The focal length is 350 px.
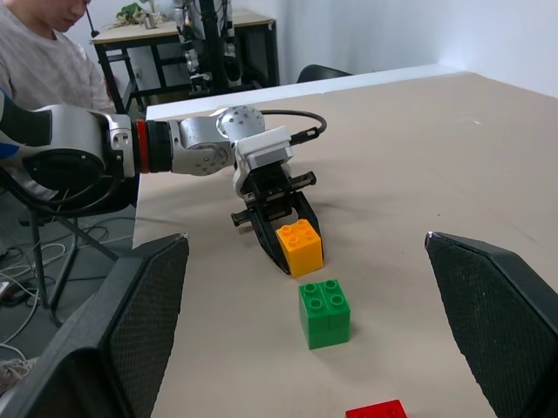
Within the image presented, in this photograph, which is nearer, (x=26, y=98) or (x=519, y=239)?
(x=519, y=239)

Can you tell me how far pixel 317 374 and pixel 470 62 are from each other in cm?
90.6

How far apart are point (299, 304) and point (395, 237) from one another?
137mm

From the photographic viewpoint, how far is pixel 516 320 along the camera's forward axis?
65 millimetres

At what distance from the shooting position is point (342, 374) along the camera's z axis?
0.754ft

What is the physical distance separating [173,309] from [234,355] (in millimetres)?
184

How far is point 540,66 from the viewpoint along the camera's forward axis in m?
0.694

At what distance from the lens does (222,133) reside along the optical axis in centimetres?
37.6

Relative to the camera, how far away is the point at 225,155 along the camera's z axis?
15.19 inches

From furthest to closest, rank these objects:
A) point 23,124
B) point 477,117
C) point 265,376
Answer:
point 477,117, point 23,124, point 265,376

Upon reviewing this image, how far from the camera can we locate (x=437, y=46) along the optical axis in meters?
0.952

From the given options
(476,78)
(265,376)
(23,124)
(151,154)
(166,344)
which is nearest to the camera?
(166,344)

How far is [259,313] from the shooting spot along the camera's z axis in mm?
279

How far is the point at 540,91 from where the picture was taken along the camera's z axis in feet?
2.319

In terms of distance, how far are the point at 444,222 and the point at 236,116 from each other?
24.7 cm

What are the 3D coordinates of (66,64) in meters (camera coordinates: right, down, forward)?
(-0.679, -0.464, 1.108)

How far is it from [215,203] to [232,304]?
0.536ft

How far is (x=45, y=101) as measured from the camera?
1.059 m

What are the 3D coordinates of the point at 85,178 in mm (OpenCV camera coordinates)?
(-185, -27, 332)

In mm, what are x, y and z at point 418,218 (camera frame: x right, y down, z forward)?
(152, 12, 369)

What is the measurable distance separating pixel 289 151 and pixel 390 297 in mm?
150

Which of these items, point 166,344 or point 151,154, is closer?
point 166,344

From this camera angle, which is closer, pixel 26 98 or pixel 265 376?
pixel 265 376
